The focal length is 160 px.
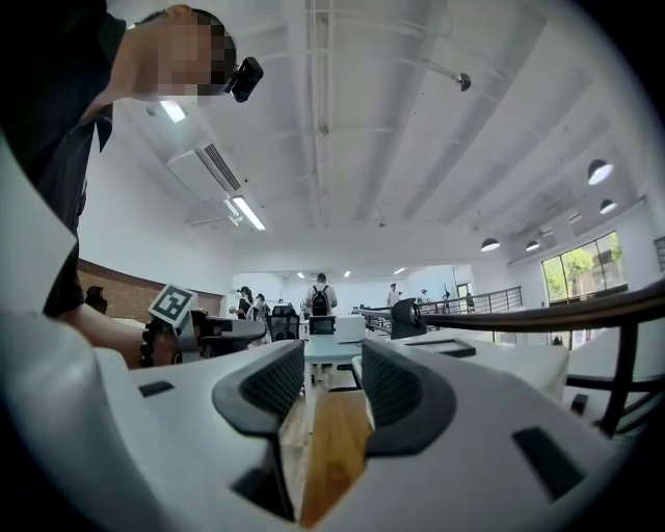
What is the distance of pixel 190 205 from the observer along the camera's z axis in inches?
102.09

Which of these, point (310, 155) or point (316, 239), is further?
point (316, 239)

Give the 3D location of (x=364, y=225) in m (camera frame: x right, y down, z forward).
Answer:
(0.935, -1.108, 4.522)

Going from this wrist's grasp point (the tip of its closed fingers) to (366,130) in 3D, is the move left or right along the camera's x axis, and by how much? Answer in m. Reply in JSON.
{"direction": "right", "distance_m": 0.527}

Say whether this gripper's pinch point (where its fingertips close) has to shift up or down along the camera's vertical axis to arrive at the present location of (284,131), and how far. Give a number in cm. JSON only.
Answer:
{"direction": "up", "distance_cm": 196.3}

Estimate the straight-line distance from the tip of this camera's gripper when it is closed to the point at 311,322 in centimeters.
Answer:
188.5

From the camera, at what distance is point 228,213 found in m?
3.135

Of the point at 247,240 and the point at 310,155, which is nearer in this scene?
the point at 310,155

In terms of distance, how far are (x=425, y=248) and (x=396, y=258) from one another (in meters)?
1.048

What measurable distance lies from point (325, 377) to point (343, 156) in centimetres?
364.6

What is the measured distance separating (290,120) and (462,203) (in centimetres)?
463.2

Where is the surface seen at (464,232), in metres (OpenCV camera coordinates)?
(4.614, -1.085, 4.459)

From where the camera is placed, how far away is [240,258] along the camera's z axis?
4274 millimetres

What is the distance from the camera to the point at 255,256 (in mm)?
4294

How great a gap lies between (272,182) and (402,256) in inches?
153.01

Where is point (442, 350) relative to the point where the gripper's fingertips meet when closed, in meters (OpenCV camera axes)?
(0.211, 0.110, 0.128)

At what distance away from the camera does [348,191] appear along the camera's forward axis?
3.322 meters

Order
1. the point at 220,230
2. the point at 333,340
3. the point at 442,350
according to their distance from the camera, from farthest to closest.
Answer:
the point at 220,230 > the point at 333,340 > the point at 442,350

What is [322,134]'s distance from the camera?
6.165 ft

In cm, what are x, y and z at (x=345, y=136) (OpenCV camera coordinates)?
(20.2, -200.0, 207.2)

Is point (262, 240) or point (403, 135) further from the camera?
point (262, 240)

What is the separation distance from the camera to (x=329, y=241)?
14.528 ft

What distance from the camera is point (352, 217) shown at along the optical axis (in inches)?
169.68

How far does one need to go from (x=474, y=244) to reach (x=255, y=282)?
7602mm

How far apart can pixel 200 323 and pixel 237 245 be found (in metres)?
4.993

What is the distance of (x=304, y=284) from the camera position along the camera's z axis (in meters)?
5.253

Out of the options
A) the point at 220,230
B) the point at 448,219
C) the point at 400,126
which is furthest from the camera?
the point at 448,219
